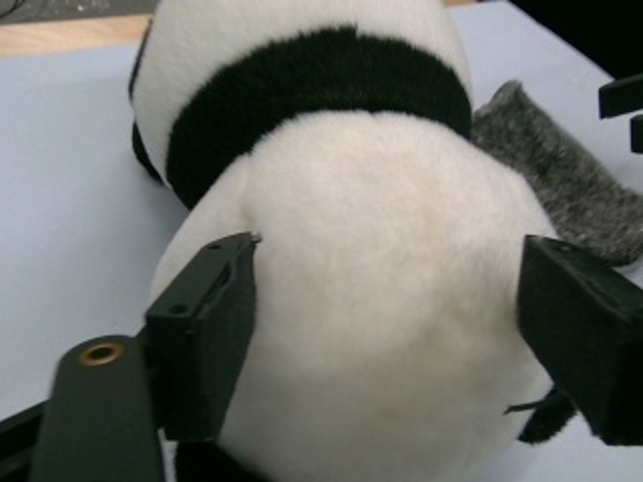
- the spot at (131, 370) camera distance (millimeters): 63
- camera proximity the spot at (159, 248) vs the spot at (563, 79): spot at (159, 248)
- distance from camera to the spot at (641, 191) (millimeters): 356
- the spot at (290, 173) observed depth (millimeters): 125
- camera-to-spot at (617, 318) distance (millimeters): 63
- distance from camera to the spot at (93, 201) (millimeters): 226
